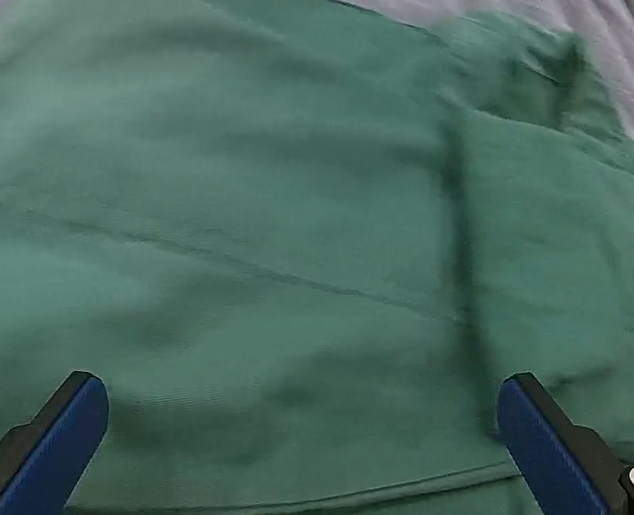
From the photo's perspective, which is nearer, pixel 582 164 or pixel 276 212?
pixel 276 212

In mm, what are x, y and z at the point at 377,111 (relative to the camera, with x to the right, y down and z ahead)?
(29, -69, 217)

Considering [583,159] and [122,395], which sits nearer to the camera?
[122,395]

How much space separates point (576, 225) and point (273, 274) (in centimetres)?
18.0

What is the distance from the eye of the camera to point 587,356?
19.7 centimetres

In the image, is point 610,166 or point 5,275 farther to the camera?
point 610,166

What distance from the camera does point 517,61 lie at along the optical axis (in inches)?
11.05

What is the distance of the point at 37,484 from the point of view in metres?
0.070

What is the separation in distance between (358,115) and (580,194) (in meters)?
0.148

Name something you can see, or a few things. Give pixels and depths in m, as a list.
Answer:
- green shirt [221, 253]: 0.162 m

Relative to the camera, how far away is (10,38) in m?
0.167

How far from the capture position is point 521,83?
279mm

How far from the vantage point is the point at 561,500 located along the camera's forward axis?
0.074m

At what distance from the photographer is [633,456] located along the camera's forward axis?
202 millimetres

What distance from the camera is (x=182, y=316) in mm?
147

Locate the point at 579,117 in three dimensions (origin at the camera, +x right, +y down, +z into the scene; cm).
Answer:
(18.5, -9.6, 28.6)

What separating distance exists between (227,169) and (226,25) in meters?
0.070

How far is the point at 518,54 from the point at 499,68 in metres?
0.031
